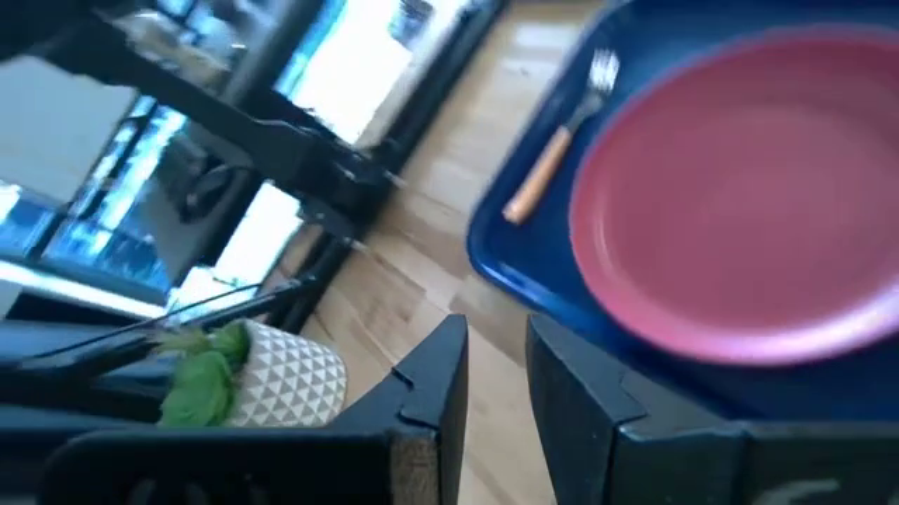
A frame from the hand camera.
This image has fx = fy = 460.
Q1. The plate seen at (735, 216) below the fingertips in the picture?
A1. No.

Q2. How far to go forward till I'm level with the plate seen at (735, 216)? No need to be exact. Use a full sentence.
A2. Along the gripper's pointing direction, the plate seen at (735, 216) lies ahead of the fingertips by 23 cm.

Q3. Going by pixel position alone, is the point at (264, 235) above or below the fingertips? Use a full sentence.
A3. The point at (264, 235) appears above the fingertips in the image.

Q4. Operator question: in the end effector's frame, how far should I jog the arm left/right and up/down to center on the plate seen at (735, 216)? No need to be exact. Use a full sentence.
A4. To center the plate seen at (735, 216) on the tool axis, the gripper moves 19 cm to the right and 4 cm down.

